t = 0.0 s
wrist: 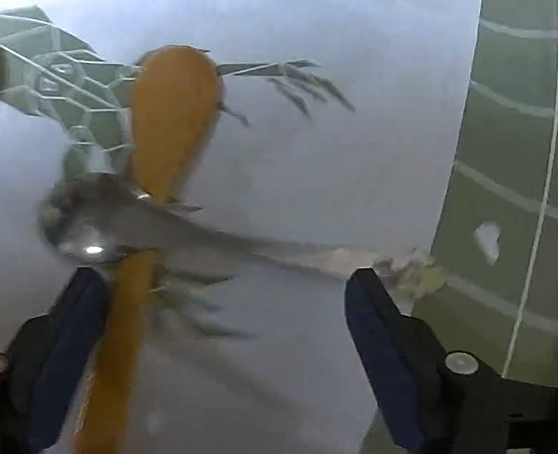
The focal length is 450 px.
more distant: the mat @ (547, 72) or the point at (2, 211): The mat @ (547, 72).
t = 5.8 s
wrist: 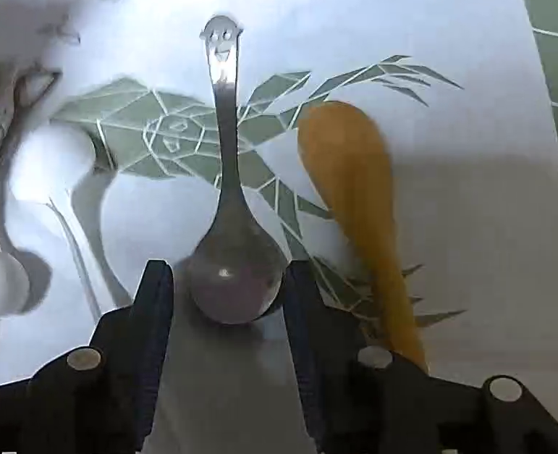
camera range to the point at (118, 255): 136 millimeters.
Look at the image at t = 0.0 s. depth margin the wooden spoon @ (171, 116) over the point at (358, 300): 35 millimeters.
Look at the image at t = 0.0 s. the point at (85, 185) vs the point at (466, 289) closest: The point at (85, 185).
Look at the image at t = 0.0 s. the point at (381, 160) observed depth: 163 millimeters.
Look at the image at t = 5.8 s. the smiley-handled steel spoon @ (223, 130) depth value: 156 millimeters.
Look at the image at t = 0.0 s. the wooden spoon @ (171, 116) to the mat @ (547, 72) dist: 179 millimeters.
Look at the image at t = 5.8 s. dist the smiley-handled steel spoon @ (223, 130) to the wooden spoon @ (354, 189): 52 millimeters.
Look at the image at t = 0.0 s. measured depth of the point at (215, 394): 124 millimeters.
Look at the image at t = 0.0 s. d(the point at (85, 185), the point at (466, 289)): 138 millimeters.
